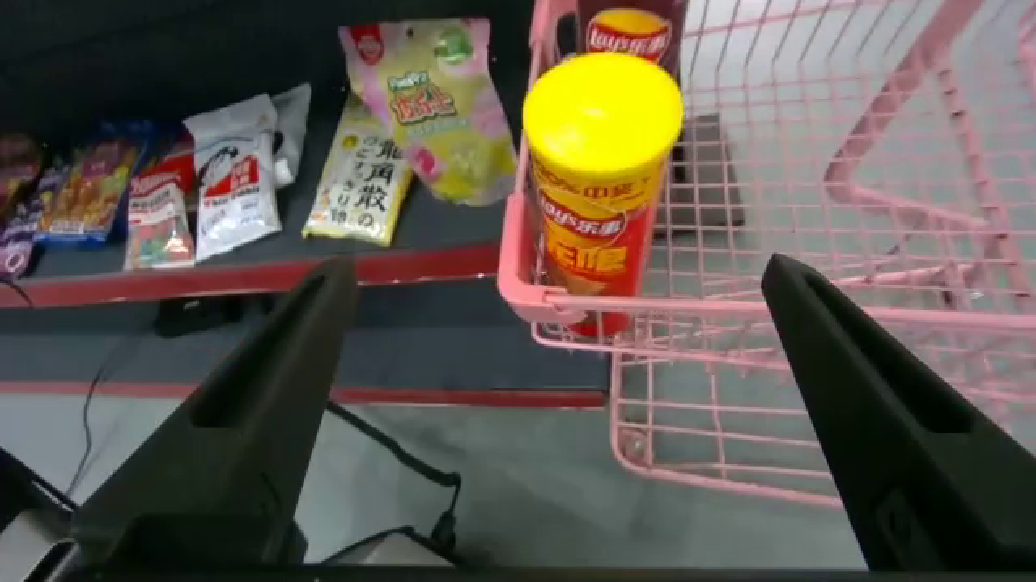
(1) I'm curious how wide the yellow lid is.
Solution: 6.6 centimeters.
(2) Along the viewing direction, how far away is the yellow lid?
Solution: 21.8 centimeters.
